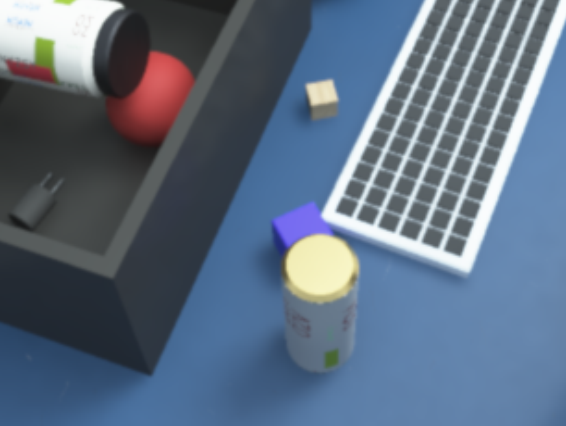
Seen from the camera, of the can near (320,300) and the keyboard near (463,86) the further one is the keyboard.
In this image, the depth of the block near (320,100) is roughly 86.9 cm.
The plug near (34,204) is at a depth of 82.1 cm.
From where the picture was taken, point (393,93) is about 88.0 cm away.
Point (426,50) has a depth from the camera of 90.4 cm.
